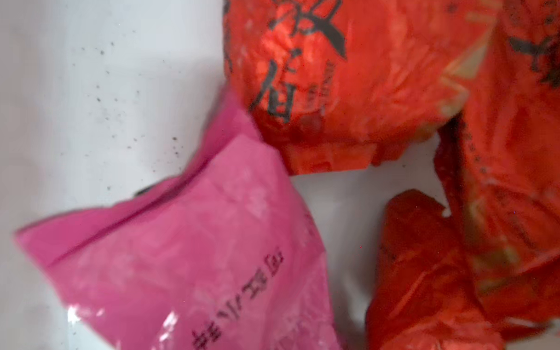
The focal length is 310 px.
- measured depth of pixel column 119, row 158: 9.3 centimetres
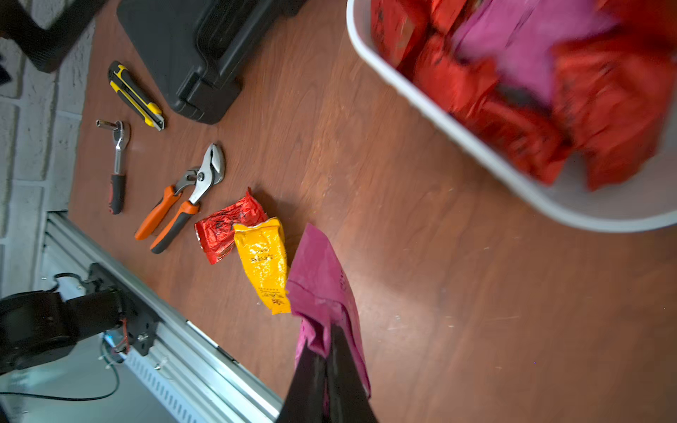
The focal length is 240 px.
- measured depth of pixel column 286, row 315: 29.0 centimetres
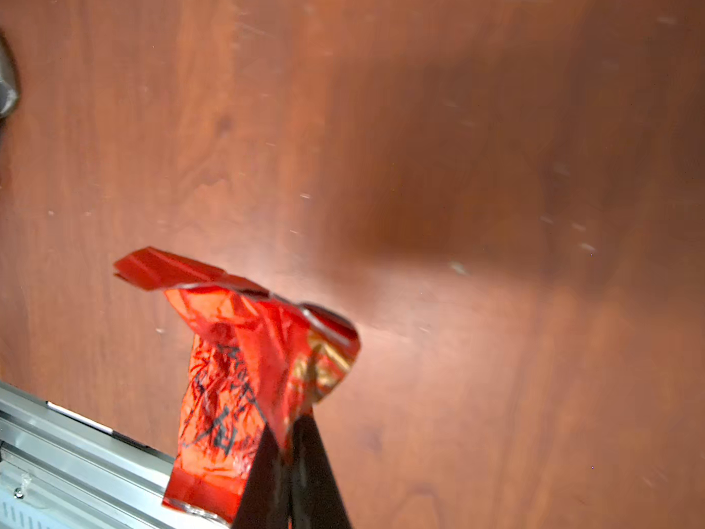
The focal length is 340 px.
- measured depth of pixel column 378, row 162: 15.6 centimetres
